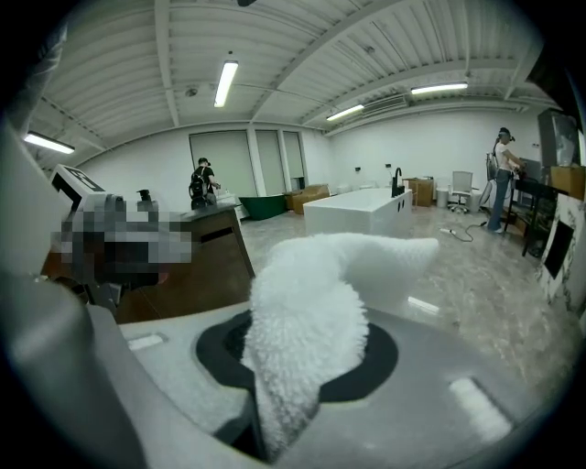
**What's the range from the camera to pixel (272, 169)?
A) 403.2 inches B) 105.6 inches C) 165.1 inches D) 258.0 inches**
C) 165.1 inches

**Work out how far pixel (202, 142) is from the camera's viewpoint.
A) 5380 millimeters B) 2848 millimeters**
B) 2848 millimeters

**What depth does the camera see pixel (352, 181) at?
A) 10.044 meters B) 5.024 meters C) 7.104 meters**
B) 5.024 meters

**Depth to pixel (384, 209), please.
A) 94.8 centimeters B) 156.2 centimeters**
A) 94.8 centimeters

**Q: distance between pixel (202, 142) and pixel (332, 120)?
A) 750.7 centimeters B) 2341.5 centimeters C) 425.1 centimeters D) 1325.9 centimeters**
C) 425.1 centimeters

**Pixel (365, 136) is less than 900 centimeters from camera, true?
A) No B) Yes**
B) Yes

